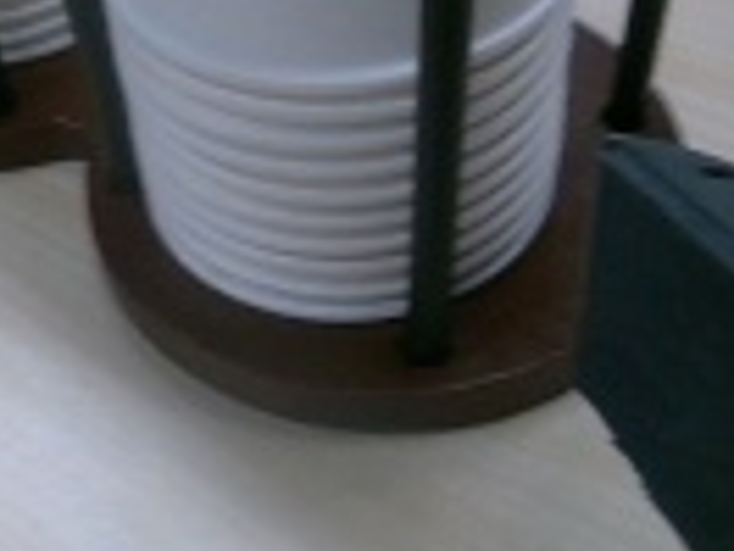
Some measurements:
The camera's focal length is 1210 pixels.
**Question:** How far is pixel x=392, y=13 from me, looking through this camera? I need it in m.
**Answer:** Roughly 0.16 meters.

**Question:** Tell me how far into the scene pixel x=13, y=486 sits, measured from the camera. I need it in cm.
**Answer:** Roughly 19 centimeters.

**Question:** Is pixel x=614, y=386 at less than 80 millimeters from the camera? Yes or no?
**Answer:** No.

